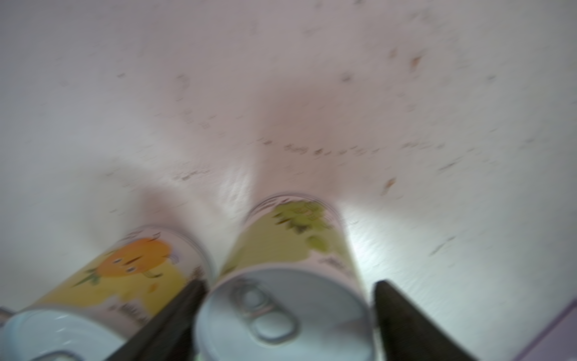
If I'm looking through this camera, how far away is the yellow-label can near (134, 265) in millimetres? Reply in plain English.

From the lens, the yellow-label can near (134, 265) is about 108 mm away.

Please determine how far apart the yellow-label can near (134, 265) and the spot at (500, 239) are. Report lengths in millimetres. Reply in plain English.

The direct distance between the yellow-label can near (134, 265) and the spot at (500, 239) works out to 220 mm.

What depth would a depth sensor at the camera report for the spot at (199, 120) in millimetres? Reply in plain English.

In camera coordinates, the spot at (199, 120) has a depth of 118 mm.

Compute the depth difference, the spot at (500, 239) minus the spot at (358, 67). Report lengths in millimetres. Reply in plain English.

Measured from the camera, the spot at (500, 239) sits behind the spot at (358, 67) by 24 mm.

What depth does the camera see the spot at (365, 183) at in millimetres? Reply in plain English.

Looking through the camera, the spot at (365, 183) is about 124 mm away.

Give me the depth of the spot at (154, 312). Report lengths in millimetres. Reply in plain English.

The z-distance from the camera to the spot at (154, 312) is 99 mm.

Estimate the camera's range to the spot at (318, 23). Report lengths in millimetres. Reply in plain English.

The distance between the lens and the spot at (318, 23) is 101 mm.

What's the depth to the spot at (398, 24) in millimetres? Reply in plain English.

In this image, the depth of the spot at (398, 24) is roughly 99 mm.

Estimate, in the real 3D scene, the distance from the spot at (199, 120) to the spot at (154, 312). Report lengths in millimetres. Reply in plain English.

The 3D distance between the spot at (199, 120) and the spot at (154, 312) comes to 96 mm.

